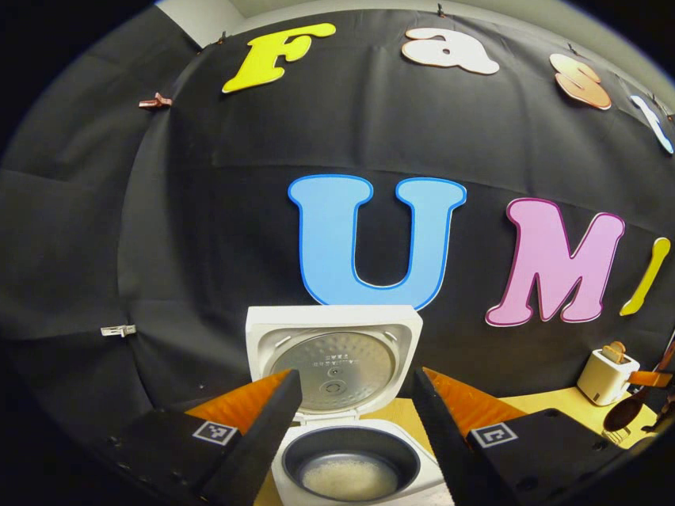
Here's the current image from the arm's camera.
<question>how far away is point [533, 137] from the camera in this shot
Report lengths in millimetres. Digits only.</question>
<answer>358</answer>
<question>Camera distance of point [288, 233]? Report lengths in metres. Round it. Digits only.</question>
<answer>0.52</answer>
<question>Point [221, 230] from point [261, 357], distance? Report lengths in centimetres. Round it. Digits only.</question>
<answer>38</answer>
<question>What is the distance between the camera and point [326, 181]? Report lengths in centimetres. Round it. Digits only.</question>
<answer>48</answer>
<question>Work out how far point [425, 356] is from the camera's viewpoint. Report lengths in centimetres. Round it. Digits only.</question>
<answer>50</answer>
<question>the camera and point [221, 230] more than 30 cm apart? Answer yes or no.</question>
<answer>yes</answer>
